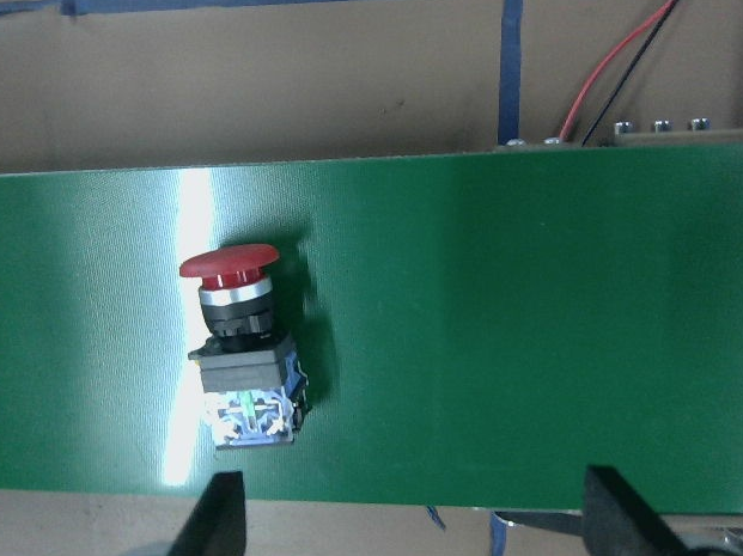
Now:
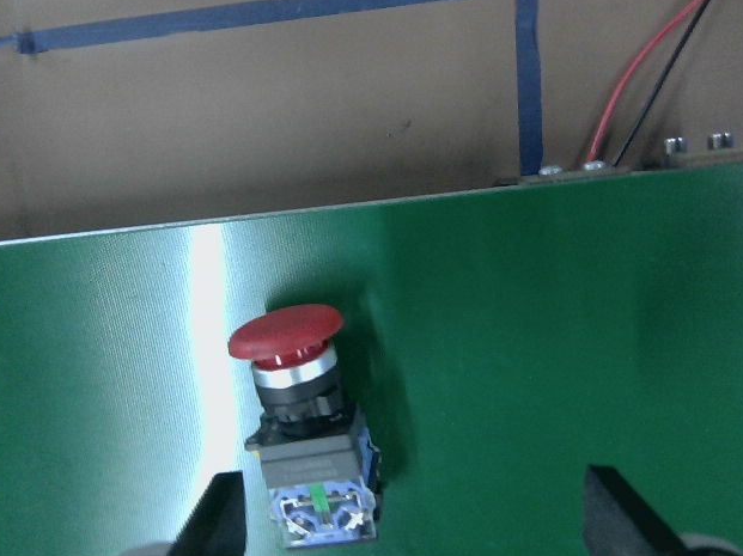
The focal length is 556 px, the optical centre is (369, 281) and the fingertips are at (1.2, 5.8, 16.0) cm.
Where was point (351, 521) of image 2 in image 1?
[272, 427]
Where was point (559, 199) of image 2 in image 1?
[512, 166]
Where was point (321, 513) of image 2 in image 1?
[248, 418]
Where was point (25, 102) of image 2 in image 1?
[63, 58]
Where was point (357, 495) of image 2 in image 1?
[278, 404]
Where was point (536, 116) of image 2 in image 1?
[514, 104]
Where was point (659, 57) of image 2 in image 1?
[624, 59]
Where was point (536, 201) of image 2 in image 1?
[489, 167]
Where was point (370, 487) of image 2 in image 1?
[291, 399]
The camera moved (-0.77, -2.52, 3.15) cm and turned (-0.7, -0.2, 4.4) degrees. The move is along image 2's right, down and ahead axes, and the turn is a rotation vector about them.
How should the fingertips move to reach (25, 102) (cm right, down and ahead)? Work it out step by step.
Same point in image 1: (63, 58)
Lens distortion: small
Corrected for the turn = (63, 58) rotated by (0.7, 0.2, -4.4) degrees = (48, 75)
Disparity in y = 75 - 102 = -27 px
Pixels from centre = 75 - 281 = -206 px
Depth = (focal length * move down - pixels from centre * move ahead) / disparity = (556 * (-2.52) - (-206) * 3.15) / (-27) = (-1401.12 - (-648.9)) / (-27) = -752.22 / (-27) = 27.9 cm
Right of the camera = (x - centre x) * depth / focal length = (25 - 369) * 27.9 / 556 = -17.3 cm
Down from the camera = (y - centre y) * depth / focal length = (102 - 281) * 27.9 / 556 = -9.0 cm
From the fingertips = (right, down, depth) - fingertips = (-17.3, -9.0, 27.9) - (1.2, 5.8, 16.0) = (-18.5, -14.8, 11.9) cm
Would the fingertips close on that exact spot? no
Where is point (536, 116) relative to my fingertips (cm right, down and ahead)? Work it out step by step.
Same point in image 1: (514, 104)
Lens distortion: small
Corrected for the turn = (514, 104) rotated by (0.7, 0.2, -4.4) degrees = (502, 86)
Disparity in x = 502 - 536 = -34 px
Pixels from centre = 502 - 369 = 133 px
Depth = (focal length * move right - pixels from centre * move ahead) / disparity = (556 * (-0.77) - 133 * 3.15) / (-34) = (-428.12 - 418.95) / (-34) = -847.07 / (-34) = 24.9 cm
Right of the camera = (x - centre x) * depth / focal length = (536 - 369) * 24.9 / 556 = 7.5 cm
Down from the camera = (y - centre y) * depth / focal length = (116 - 281) * 24.9 / 556 = -7.4 cm
From the fingertips = (right, down, depth) - fingertips = (7.5, -7.4, 24.9) - (1.2, 5.8, 16.0) = (6.3, -13.2, 8.9) cm
Would the fingertips close on that exact spot? no
